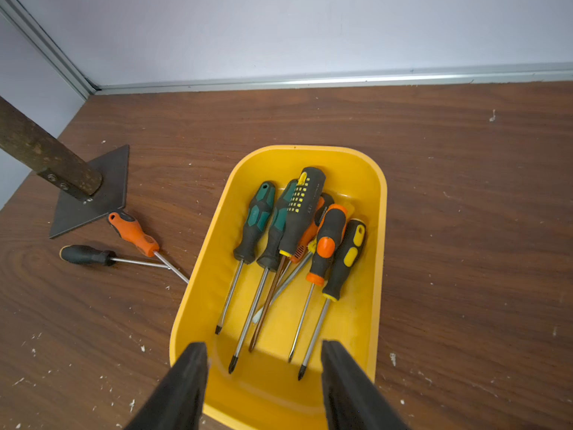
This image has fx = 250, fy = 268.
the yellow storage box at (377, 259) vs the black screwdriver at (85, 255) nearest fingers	The yellow storage box.
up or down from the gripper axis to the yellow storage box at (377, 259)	Down.
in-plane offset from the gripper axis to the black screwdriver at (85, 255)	25.4 cm left; 12.6 cm down.
